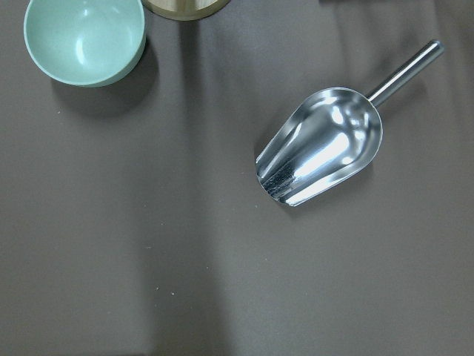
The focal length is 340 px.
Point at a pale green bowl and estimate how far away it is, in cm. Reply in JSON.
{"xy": [84, 42], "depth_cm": 42.0}
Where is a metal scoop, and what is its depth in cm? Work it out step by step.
Position in the image: (329, 139)
Edges: (271, 196), (406, 62)
Apparent span = √((406 − 271)² + (196 − 62)²) = 190 px
True span ≈ 20.5 cm
Distance from the camera = focal length × true span / apparent span = 340 × 20.5 / 190 = 36.7 cm
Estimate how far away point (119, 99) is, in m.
0.42
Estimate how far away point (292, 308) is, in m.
0.40
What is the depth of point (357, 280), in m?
0.40
